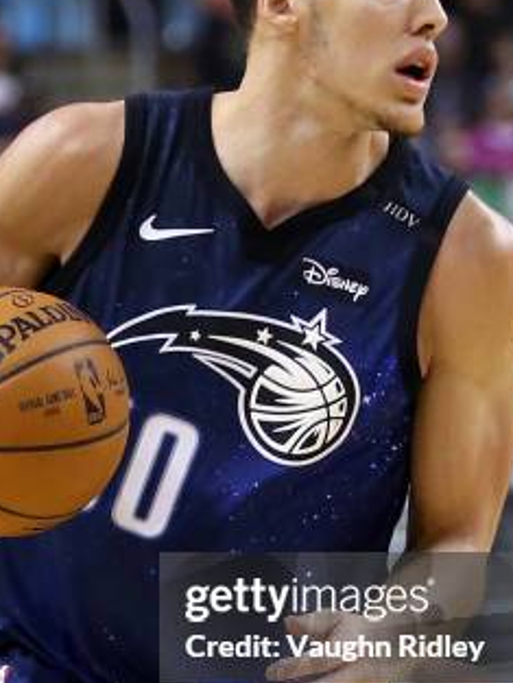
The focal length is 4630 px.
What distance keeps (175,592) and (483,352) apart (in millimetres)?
632

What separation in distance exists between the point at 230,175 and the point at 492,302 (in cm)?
50

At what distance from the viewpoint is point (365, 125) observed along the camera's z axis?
24.4 feet

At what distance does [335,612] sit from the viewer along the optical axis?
7.01 metres

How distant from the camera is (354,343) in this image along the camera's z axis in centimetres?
741

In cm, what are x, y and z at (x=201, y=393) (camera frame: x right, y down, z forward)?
(-9, 8, 736)

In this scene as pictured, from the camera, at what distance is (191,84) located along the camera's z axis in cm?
2822

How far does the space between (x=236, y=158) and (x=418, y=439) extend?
1.82 ft

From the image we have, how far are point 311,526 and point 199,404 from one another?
27 cm

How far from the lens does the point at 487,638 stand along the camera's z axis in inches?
298

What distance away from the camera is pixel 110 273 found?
743 cm

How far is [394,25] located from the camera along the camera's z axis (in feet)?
24.3

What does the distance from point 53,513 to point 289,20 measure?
1.06 metres

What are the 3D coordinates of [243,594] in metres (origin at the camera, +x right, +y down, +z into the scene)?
(-0.02, 0.40, 7.26)

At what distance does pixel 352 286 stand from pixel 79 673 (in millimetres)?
766

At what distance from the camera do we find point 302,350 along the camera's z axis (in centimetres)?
739

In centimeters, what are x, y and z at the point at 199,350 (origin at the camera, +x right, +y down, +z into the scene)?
(-9, 1, 737)

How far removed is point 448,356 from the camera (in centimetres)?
743
